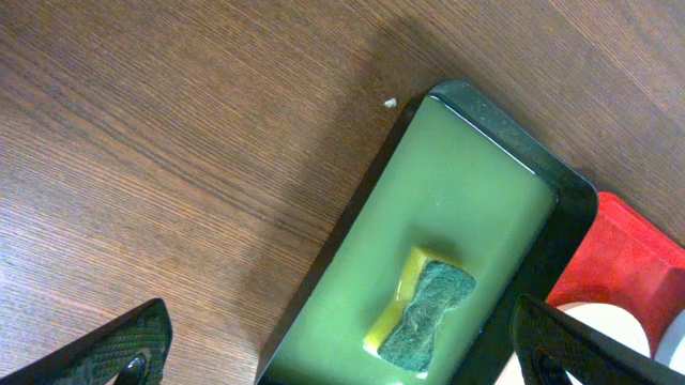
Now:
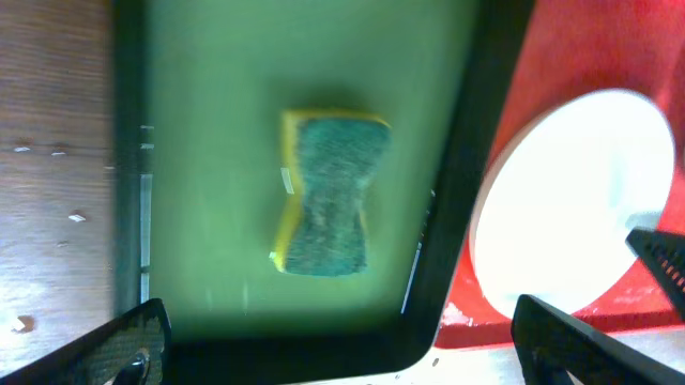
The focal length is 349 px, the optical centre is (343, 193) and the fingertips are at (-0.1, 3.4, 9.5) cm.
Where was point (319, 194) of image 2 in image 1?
[421, 309]
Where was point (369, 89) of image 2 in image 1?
[467, 250]
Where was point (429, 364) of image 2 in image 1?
out of view
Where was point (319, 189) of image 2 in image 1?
[422, 305]
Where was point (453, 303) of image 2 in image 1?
out of view
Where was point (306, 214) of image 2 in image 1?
[404, 318]
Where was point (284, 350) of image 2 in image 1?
out of view
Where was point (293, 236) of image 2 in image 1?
[392, 331]
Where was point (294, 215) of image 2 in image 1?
[395, 316]
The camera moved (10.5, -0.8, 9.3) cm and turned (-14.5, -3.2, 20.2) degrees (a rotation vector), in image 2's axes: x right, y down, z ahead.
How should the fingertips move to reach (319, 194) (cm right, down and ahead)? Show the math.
Match in image 1: (421, 309)
Lens distortion: small
Corrected for the turn = (421, 309) rotated by (14.5, 3.2, -20.2) degrees = (457, 183)
Parallax in x = 457 - 319 = 138 px
Pixels from centre = 457 - 343 = 114 px
Depth = (focal length * move right - pixels from centre * move ahead) / parallax = (349 * 10.5 - 114 * 9.3) / 138 = (3664.5 - 1060.2) / 138 = 2604.3 / 138 = 18.9 cm
Right of the camera = (x - centre x) * depth / focal length = (319 - 343) * 18.9 / 349 = -1.3 cm
Down from the camera = (y - centre y) * depth / focal length = (194 - 193) * 18.9 / 349 = 0.1 cm
Offset = (right, down, depth) - fingertips = (-1.3, 0.1, 18.9) - (-0.1, 3.4, 9.5) = (-1.2, -3.3, 9.4) cm
If I closed now, would that point be between the fingertips? no
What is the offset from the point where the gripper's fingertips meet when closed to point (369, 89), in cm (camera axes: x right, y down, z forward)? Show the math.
Match in image 1: (467, 250)
Lens distortion: small
Corrected for the turn = (467, 250) rotated by (14.5, 3.2, -20.2) degrees = (487, 112)
Parallax in x = 487 - 369 = 118 px
Pixels from centre = 487 - 343 = 144 px
Depth = (focal length * move right - pixels from centre * move ahead) / parallax = (349 * 10.5 - 144 * 9.3) / 118 = (3664.5 - 1339.2) / 118 = 2325.3 / 118 = 19.7 cm
Right of the camera = (x - centre x) * depth / focal length = (369 - 343) * 19.7 / 349 = 1.5 cm
Down from the camera = (y - centre y) * depth / focal length = (89 - 193) * 19.7 / 349 = -5.9 cm
Offset = (right, down, depth) - fingertips = (1.5, -5.9, 19.7) - (-0.1, 3.4, 9.5) = (1.6, -9.3, 10.2) cm
If I closed now, would that point be between the fingertips? no
